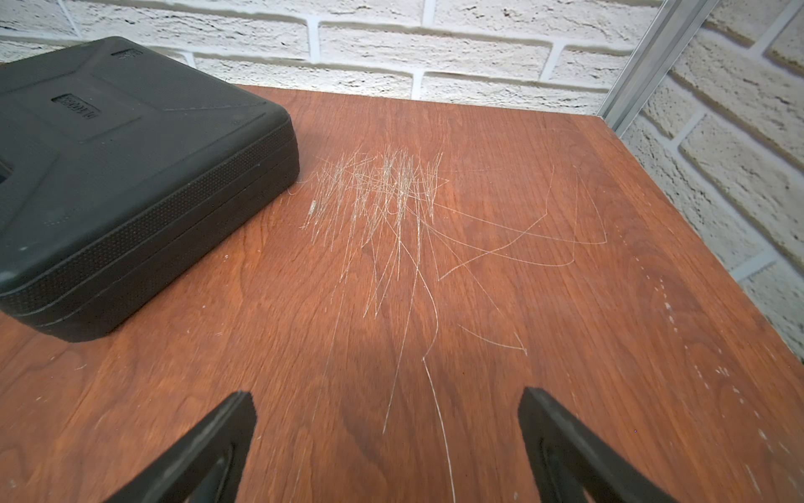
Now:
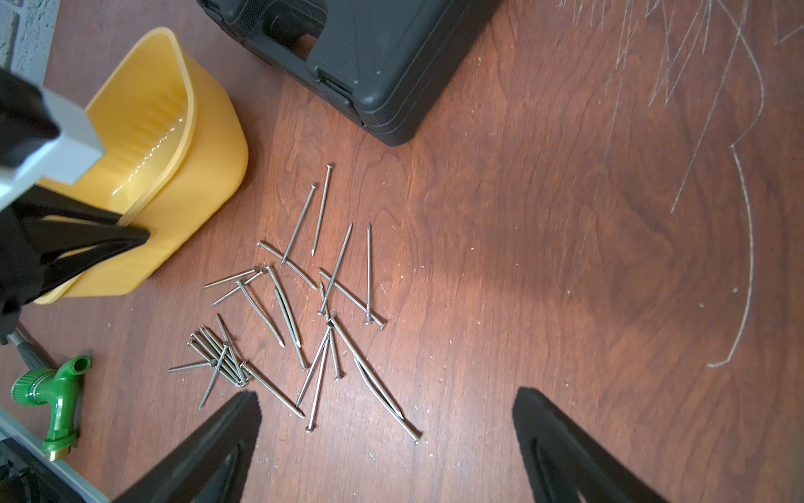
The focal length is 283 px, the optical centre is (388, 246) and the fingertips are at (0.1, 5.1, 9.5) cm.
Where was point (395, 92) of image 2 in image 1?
[48, 275]
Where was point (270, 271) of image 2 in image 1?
out of view
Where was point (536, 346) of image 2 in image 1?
out of view
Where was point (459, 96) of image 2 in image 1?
[195, 288]
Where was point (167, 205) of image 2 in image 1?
out of view
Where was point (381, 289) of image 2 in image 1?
out of view
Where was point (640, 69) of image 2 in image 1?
[357, 285]
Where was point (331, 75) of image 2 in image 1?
out of view
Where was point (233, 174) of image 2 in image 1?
out of view
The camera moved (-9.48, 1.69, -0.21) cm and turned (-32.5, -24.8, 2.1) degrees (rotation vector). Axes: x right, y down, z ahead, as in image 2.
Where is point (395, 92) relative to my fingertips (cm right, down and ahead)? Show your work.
Same point in image 1: (48, 275)
Lens distortion: small
Without the rotation = (48, 275) rotated by (32.5, 24.8, -2.1) degrees = (237, 128)
Shift in x = 237 − 395 = -158 px
Pixels from centre = 237 − 388 = -151 px
Depth = (focal length × move right − pixels from centre × move ahead) / shift = (283 × (-9.48) − (-151) × (-0.21)) / (-158) = (-2682.84 − 31.71) / (-158) = -2714.55 / (-158) = 17.2 cm
Right of the camera ≈ 0.5 cm
Down from the camera ≈ -8.7 cm
Offset = (right, down, depth) − fingertips = (0.5, -8.7, 17.2) − (0.1, 5.1, 9.5) = (0.4, -13.8, 7.7) cm
Is that point where the fingertips would close? no
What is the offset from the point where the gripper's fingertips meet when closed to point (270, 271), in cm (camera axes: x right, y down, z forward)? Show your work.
Same point in image 1: out of view, so can't triangulate
Depth ≈ 25.1 cm
Right of the camera ≈ -10.4 cm
Down from the camera ≈ 2.0 cm
Offset = (right, down, depth) − fingertips = (-10.4, 2.0, 25.1) − (0.1, 5.1, 9.5) = (-10.5, -3.1, 15.6) cm
Is that point where the fingertips would close? no
